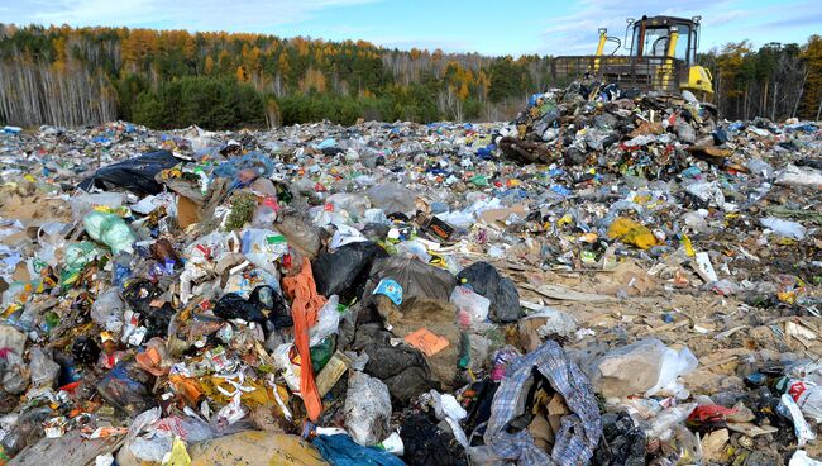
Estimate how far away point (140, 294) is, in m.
3.898
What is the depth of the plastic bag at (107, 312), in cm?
391.6
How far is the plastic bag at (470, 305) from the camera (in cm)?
412.1
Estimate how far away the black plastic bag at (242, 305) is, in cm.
351.8
